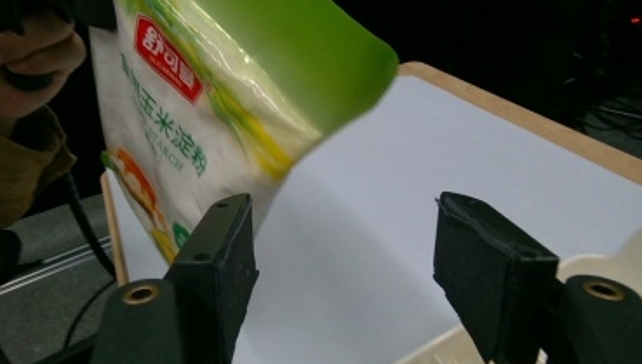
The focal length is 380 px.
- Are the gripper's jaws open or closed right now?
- The gripper is open.
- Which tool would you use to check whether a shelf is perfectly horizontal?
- A spirit level
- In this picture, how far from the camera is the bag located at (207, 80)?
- About 13.7 centimetres.
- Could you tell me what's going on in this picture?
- A gripper's two dark jaws reach over a white table with a wooden edge, while a green and white bag with Chinese writing is held up on the left near a person's hand.
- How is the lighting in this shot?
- The tabletop is lit well enough to see clearly, but the background is very dark.
